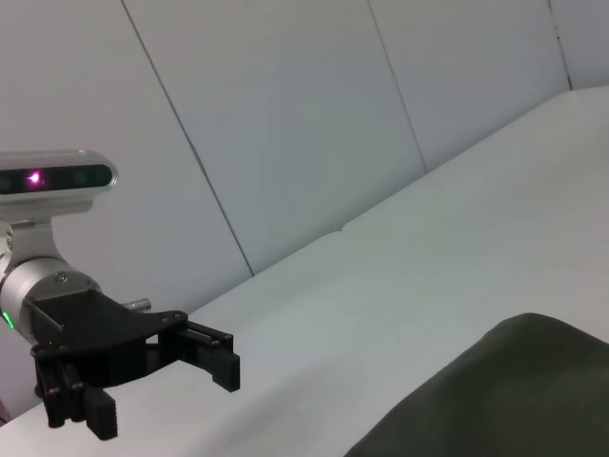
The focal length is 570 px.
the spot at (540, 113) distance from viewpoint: 1.108 meters.
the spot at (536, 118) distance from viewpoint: 1.089 meters.
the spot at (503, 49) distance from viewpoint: 1.112 meters.
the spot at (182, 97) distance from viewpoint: 0.866 meters.
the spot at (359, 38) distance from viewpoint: 0.976 meters.
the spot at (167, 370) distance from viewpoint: 0.722 meters.
